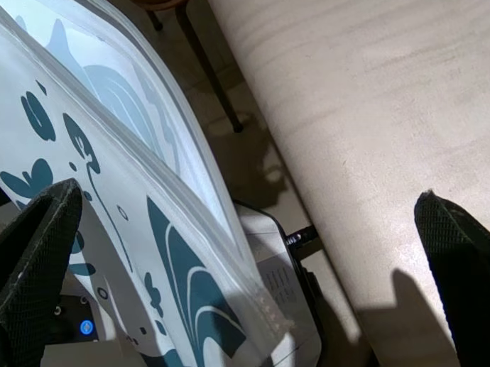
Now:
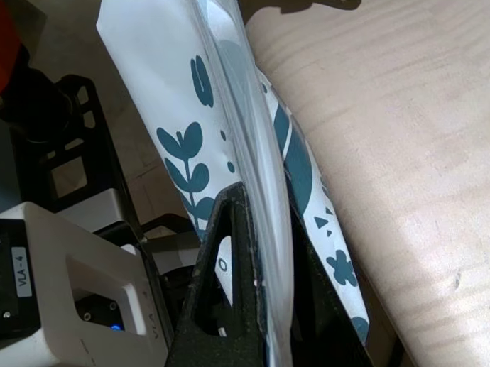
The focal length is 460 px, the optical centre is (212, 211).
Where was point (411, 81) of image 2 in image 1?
[414, 77]
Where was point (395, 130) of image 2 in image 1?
[391, 139]
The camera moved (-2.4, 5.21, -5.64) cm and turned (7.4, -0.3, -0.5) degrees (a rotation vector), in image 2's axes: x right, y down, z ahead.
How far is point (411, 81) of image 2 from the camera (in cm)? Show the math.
Same point in image 1: (414, 77)
Lens distortion: small
With the camera's turn undone = (414, 77) rotated by (-7.4, 0.3, 0.5) degrees = (412, 141)
Parallax in y = 141 − 81 = 60 px
Pixels from centre = 141 − 211 = -70 px
Depth = (focal length × move down − pixels from centre × move ahead) ÷ parallax = (460 × 5.21 − (-70) × (-5.64)) ÷ 60 = (2396.6 − 394.8) ÷ 60 = 2001.8 ÷ 60 = 33.4 cm
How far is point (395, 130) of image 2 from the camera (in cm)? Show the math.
Same point in image 1: (391, 139)
Lens distortion: small
With the camera's turn undone = (391, 139) rotated by (-7.4, 0.3, 0.5) degrees = (392, 200)
Parallax in y = 200 − 130 = 70 px
Pixels from centre = 200 − 211 = -11 px
Depth = (focal length × move down − pixels from centre × move ahead) ÷ parallax = (460 × 5.21 − (-11) × (-5.64)) ÷ 70 = (2396.6 − 62.04) ÷ 70 = 2334.56 ÷ 70 = 33.4 cm
